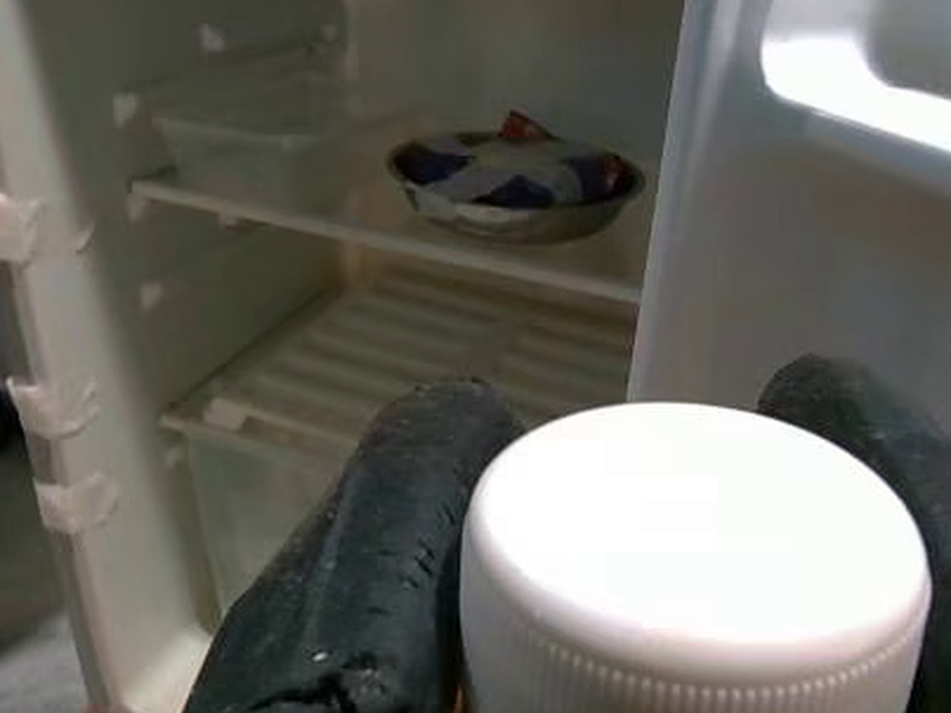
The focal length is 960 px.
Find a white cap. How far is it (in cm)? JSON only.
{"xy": [694, 586], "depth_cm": 5.7}
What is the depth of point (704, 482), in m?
0.07
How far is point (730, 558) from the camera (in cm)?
5.9
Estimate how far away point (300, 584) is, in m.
0.06
